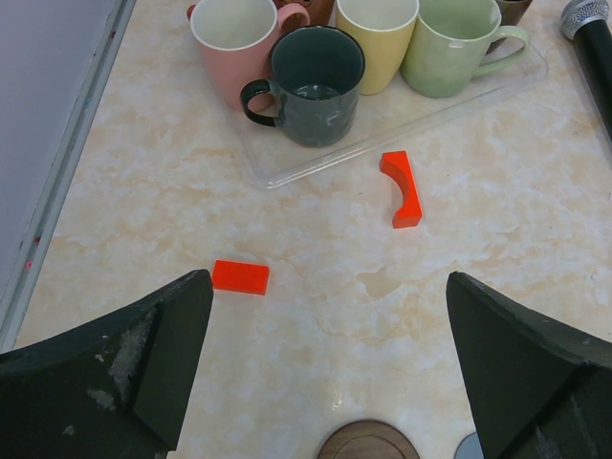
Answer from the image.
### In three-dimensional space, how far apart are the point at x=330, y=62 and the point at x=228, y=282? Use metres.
About 0.246 m apart.

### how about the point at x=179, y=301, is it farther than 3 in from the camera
yes

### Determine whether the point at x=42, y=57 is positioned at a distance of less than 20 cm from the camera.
no

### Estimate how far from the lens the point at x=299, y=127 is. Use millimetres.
Approximately 420 mm.

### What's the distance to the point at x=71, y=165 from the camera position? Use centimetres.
Close to 46.1 cm.

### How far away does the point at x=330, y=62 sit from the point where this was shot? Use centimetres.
Roughly 42.6 cm from the viewpoint.

